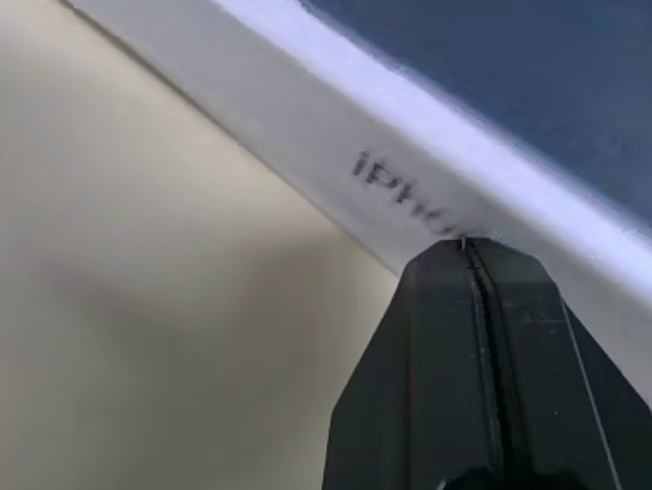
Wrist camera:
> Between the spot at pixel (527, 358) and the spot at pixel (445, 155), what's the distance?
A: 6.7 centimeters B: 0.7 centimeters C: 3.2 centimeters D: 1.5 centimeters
C
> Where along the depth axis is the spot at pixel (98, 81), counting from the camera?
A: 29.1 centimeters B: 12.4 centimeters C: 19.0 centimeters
B
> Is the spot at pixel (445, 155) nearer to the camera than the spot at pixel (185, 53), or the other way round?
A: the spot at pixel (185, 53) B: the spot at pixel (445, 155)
B
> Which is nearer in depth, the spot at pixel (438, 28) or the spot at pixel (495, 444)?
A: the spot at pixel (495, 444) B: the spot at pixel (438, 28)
A
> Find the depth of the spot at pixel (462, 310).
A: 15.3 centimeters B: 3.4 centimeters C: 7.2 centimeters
C
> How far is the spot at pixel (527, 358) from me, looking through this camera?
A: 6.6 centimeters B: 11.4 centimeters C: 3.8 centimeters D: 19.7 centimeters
A
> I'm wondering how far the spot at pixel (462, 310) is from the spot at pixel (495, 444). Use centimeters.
1.6 centimeters.
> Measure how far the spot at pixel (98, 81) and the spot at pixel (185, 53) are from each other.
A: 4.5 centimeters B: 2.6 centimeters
B
